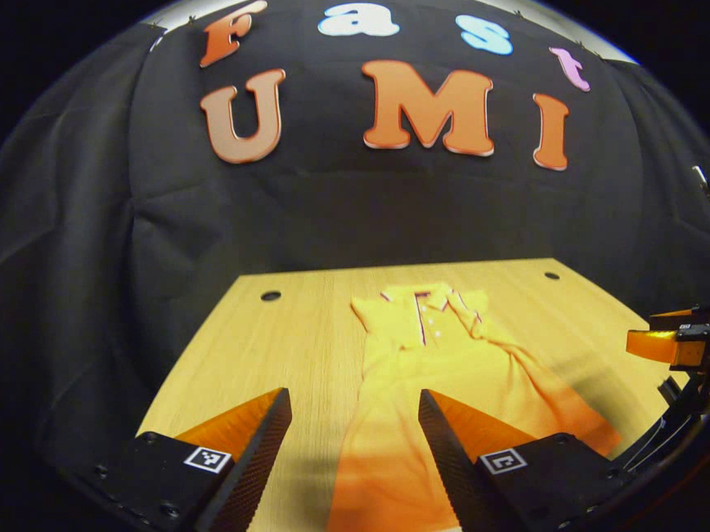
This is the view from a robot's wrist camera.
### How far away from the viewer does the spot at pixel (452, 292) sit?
The depth is 58.4 centimeters.

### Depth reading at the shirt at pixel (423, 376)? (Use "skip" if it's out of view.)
That's 34.5 centimeters.

